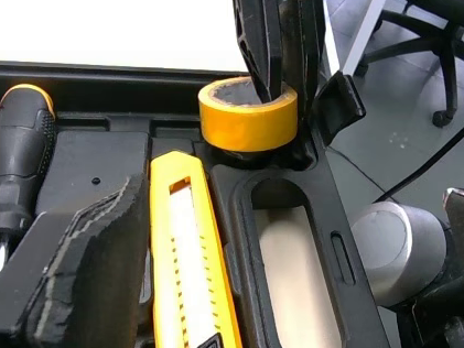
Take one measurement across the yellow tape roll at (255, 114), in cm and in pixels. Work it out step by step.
Physical span ≈ 4.7 cm
Edges: (201, 114), (297, 114)
Span in the image = 297 - 201 = 96 px
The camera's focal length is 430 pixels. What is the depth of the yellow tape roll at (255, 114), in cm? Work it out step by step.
Distance = focal length · physical span / span in the image = 430 · 4.7 / 96 = 21.1 cm
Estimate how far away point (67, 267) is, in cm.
6.1
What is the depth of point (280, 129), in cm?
21.1
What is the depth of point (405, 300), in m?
0.36
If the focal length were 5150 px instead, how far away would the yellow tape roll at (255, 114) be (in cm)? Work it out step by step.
Distance = focal length · physical span / span in the image = 5150 · 4.7 / 96 = 252.1 cm
